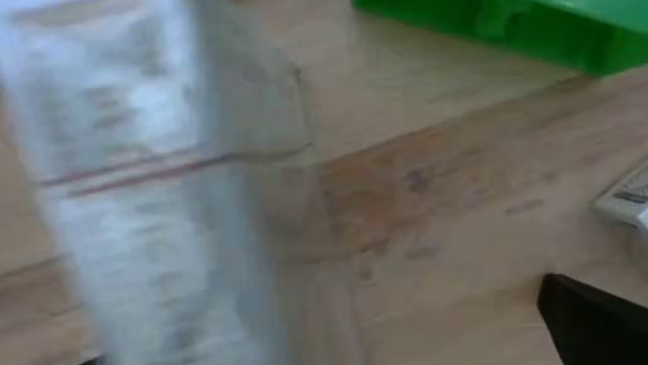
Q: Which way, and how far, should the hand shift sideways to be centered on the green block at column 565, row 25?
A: 33 mm right, more or less.
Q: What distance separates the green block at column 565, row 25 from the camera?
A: It's about 88 mm away.
